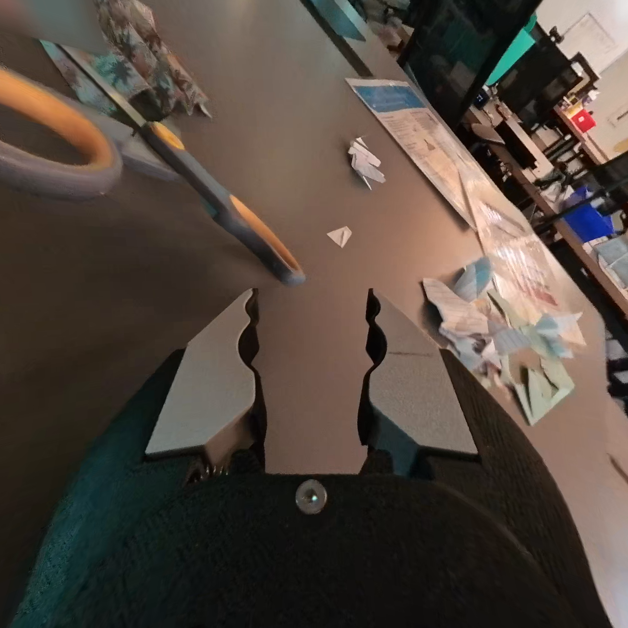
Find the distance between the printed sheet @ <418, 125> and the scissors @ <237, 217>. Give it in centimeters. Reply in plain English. The distance separating the printed sheet @ <418, 125> and the scissors @ <237, 217> is roughly 44.5 cm.
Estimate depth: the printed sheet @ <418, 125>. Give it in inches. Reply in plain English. From the viewpoint of this photo, the printed sheet @ <418, 125> is 17.3 in away.
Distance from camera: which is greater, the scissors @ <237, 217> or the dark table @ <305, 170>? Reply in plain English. Between the scissors @ <237, 217> and the dark table @ <305, 170>, the object deeper in the scene is the dark table.
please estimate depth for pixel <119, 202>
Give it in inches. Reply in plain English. The z-distance from the camera to pixel <119, 202> is 6.3 in.
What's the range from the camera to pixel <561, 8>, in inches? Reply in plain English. The distance from the camera to pixel <561, 8> is 189.1 in.
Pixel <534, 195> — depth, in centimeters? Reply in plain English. From the lens, pixel <534, 195> is about 128.4 cm away.
